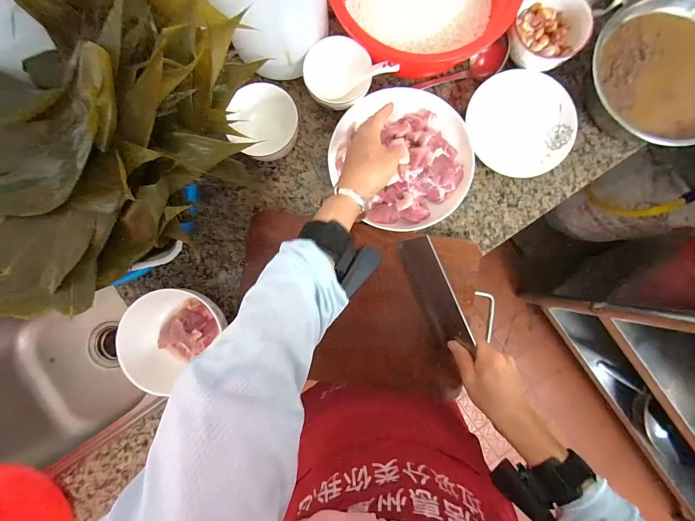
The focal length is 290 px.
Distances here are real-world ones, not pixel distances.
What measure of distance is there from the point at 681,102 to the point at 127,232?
0.812 m

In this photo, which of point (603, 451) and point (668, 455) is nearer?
point (668, 455)

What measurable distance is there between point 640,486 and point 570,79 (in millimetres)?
1757

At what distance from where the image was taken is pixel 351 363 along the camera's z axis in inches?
18.08

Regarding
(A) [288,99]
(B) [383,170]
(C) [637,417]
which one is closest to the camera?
(B) [383,170]

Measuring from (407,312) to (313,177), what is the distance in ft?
0.914

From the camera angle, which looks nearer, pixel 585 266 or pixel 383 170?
pixel 383 170

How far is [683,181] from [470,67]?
66.6 cm

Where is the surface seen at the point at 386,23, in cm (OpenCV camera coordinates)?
(6.1, -37.2, 45.8)

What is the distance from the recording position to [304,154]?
0.506 metres

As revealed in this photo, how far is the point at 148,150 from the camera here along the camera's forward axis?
0.280m

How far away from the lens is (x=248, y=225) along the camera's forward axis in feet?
1.638

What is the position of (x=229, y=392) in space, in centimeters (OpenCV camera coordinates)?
(-7.9, 8.8, 19.5)

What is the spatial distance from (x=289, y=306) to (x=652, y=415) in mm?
1349

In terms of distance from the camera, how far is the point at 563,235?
1127 mm

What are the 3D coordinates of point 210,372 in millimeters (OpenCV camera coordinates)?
(-96, 78, 204)

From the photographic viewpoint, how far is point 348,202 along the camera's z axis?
0.990 ft

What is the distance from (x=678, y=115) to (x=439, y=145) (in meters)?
0.376

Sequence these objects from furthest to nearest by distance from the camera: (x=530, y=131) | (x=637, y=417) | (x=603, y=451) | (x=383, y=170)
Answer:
(x=603, y=451) → (x=637, y=417) → (x=530, y=131) → (x=383, y=170)

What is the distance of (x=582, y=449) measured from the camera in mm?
1453

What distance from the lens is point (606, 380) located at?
3.369 ft

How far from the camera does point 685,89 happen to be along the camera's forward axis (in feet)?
1.498

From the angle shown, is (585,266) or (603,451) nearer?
(585,266)
